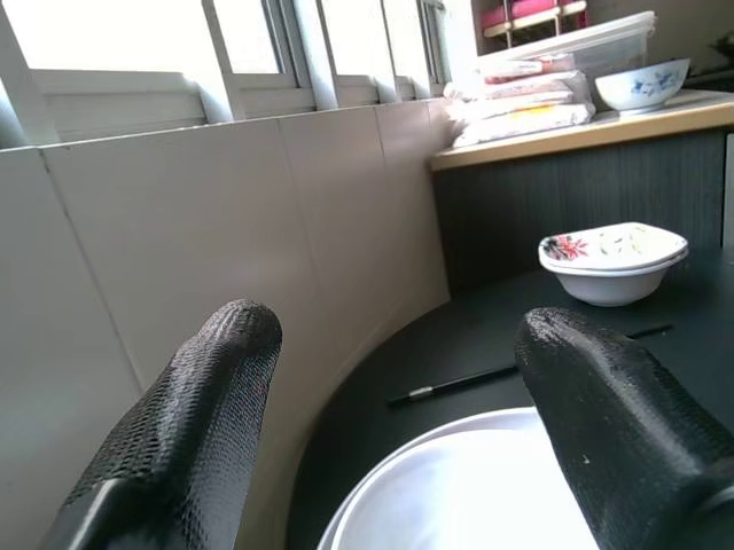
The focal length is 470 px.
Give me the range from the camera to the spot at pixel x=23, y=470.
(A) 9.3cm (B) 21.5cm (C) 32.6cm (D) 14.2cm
(B) 21.5cm
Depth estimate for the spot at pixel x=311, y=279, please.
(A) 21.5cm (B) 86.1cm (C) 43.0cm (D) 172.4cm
(C) 43.0cm
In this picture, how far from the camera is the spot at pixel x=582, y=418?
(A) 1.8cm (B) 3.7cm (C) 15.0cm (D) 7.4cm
(D) 7.4cm
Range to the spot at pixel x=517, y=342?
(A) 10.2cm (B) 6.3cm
(A) 10.2cm
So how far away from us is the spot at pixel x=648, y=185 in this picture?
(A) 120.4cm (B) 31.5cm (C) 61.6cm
(C) 61.6cm
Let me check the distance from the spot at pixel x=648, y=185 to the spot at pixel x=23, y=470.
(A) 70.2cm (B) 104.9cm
(A) 70.2cm
